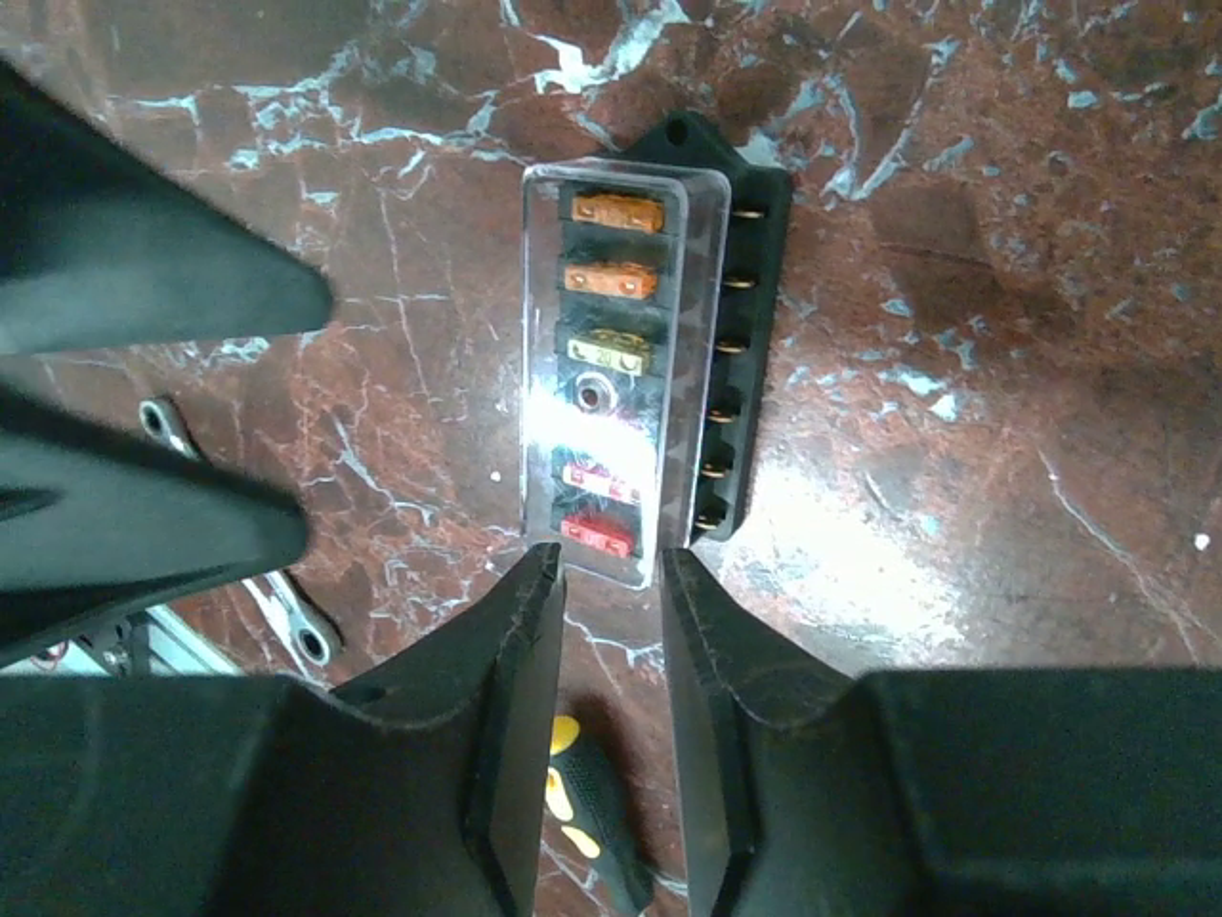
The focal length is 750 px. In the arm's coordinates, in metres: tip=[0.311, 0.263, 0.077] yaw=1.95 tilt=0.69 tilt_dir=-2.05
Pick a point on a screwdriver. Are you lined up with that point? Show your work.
Screwdriver: pixel (583, 793)
Where the gripper would land, going straight down: (650, 503)
Offset right in the image ≈ -0.035 m
Offset up in the image ≈ -0.122 m
Image right, in the arm's axes = (cos(yaw), sin(yaw)) = (cos(1.95), sin(1.95)) = (-0.370, 0.929)
Image up, in the arm's axes = (-sin(yaw), cos(yaw)) = (-0.929, -0.370)
Move = offset right × image right + offset up × image up = -0.035 × (-0.370, 0.929) + (-0.122) × (-0.929, -0.370) = (0.126, 0.013) m
Goal = tip + move = (0.311, 0.263) + (0.126, 0.013) = (0.437, 0.276) m
Length of the move = √(0.126² + 0.013²) = 0.127 m
Lined up (within 0.02 m)? 0.127 ≥ 0.02, so no
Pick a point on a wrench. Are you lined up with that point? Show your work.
Wrench: pixel (316, 639)
Where the gripper would land, going straight down: (650, 503)
Offset right in the image ≈ -0.184 m
Offset up in the image ≈ -0.121 m
Image right, in the arm's axes = (cos(yaw), sin(yaw)) = (cos(1.95), sin(1.95)) = (-0.370, 0.929)
Image up, in the arm's axes = (-sin(yaw), cos(yaw)) = (-0.929, -0.370)
Move = offset right × image right + offset up × image up = -0.184 × (-0.370, 0.929) + (-0.121) × (-0.929, -0.370) = (0.180, -0.126) m
Goal = tip + move = (0.311, 0.263) + (0.180, -0.126) = (0.491, 0.137) m
Length of the move = √(0.180² + (-0.126)²) = 0.220 m
Lined up (within 0.02 m)? 0.220 ≥ 0.02, so no
